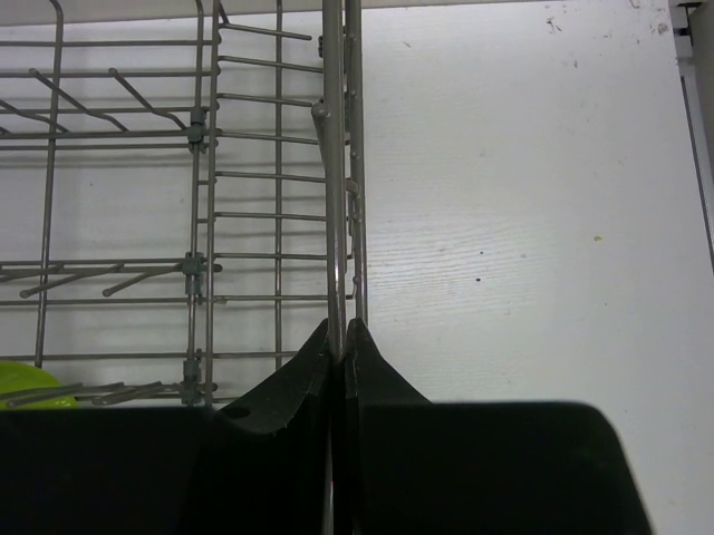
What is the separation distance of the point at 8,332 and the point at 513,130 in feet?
1.433

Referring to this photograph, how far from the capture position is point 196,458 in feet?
0.104

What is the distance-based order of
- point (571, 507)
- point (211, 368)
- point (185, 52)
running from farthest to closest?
point (185, 52) → point (211, 368) → point (571, 507)

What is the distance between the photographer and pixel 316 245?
1.147 feet

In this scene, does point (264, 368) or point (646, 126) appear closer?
point (264, 368)

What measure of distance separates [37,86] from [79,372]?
0.782 feet

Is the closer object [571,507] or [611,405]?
[571,507]

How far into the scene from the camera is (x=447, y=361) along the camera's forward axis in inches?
13.60

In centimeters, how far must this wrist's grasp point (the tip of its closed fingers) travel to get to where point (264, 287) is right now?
20.8

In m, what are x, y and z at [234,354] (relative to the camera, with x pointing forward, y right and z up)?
(0.335, -0.095, -0.064)

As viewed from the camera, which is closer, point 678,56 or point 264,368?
point 264,368

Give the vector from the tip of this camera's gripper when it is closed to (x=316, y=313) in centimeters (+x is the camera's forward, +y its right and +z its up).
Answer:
(19.4, -2.8, -1.4)

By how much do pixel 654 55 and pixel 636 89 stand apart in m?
0.038

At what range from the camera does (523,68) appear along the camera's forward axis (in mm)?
378

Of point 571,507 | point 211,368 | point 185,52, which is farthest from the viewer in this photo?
point 185,52

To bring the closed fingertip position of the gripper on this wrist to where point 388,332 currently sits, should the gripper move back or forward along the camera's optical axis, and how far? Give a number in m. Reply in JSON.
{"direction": "forward", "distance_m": 0.197}

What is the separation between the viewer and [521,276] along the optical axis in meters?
0.355

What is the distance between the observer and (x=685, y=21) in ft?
1.329

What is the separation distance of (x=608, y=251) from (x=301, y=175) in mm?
259

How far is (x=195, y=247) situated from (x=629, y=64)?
0.402 meters

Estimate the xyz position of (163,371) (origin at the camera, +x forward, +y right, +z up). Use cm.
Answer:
(33.6, -15.0, -7.8)

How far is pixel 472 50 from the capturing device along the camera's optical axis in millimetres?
378

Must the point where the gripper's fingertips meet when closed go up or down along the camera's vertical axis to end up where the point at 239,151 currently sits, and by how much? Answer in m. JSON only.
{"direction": "up", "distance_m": 0.117}

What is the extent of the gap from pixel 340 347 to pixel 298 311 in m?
0.233

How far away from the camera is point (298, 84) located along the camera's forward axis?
1.205 ft

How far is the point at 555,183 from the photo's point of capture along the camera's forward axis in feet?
1.200

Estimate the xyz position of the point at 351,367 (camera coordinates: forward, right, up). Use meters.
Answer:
(0.099, -0.002, -0.022)
